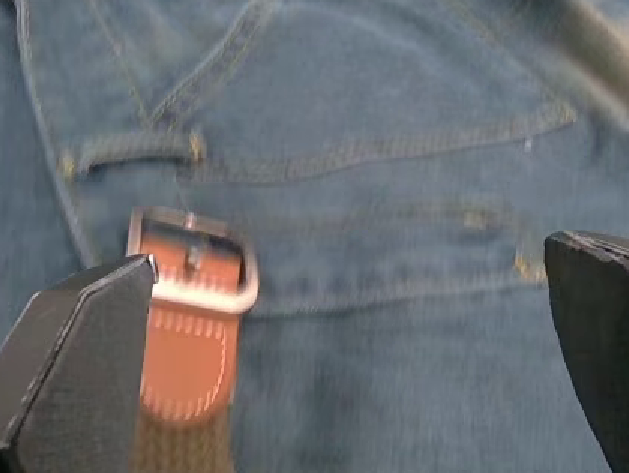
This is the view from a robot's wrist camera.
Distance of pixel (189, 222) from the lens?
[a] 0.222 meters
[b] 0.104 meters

[a] 0.222 meters

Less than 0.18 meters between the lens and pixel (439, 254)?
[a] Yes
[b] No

[b] No

